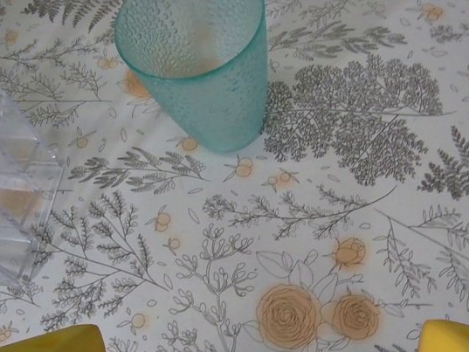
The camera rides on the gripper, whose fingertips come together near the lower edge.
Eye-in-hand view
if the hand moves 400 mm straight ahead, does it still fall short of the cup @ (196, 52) Nope
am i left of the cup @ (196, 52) Nope
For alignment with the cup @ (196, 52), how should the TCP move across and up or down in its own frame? Left by 41 mm / up by 71 mm
